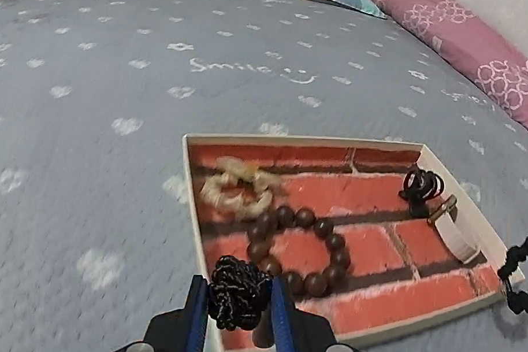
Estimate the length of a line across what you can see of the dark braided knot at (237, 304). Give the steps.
Physical span ~ 2.5 cm
Edge pixels: (235, 329), (243, 261)
Span in pixels = sqrt((243 - 235)**2 + (329 - 261)**2) = 68 px
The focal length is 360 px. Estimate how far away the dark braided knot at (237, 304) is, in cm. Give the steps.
Distance from the camera = focal length * physical span / span in pixels = 360 * 2.5 / 68 = 13.2 cm
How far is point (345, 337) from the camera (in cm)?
22.6
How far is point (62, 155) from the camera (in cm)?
37.0
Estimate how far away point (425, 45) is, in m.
1.13
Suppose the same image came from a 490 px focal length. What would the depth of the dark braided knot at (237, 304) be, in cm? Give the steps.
Distance from the camera = focal length * physical span / span in pixels = 490 * 2.5 / 68 = 18.0 cm
